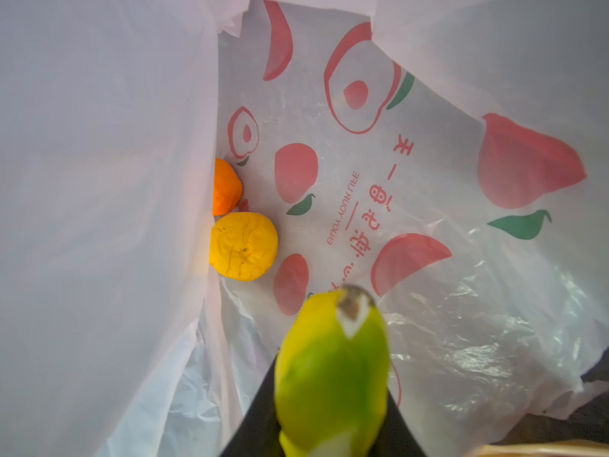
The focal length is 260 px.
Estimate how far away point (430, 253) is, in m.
0.19
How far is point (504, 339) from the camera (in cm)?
17.2
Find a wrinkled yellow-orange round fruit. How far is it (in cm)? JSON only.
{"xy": [243, 245], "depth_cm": 24.0}
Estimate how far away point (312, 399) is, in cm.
6.1
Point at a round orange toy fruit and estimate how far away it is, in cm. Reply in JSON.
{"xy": [227, 187], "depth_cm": 27.1}
